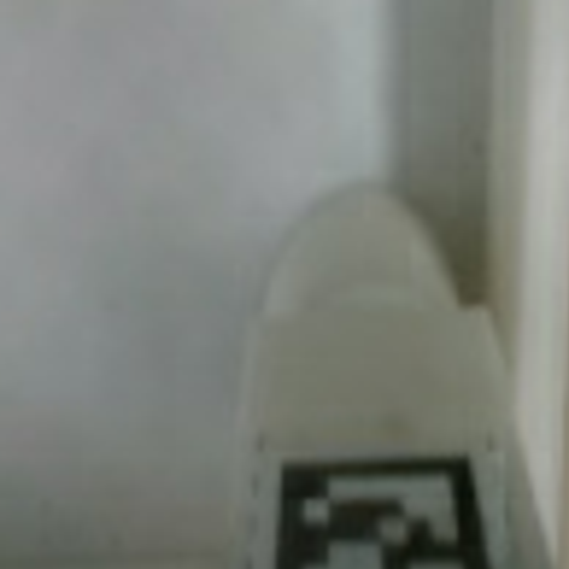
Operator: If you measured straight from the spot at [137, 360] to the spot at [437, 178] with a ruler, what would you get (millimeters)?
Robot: Best guess: 51 millimeters.
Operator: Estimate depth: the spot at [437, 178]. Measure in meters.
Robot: Somewhere near 0.144 meters.
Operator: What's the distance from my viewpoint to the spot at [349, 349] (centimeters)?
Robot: About 9.8 centimeters from the camera.
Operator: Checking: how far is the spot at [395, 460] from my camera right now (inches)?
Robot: The depth is 3.4 inches.
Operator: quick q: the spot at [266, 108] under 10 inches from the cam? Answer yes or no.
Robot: yes
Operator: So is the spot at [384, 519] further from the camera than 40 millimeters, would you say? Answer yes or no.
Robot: yes
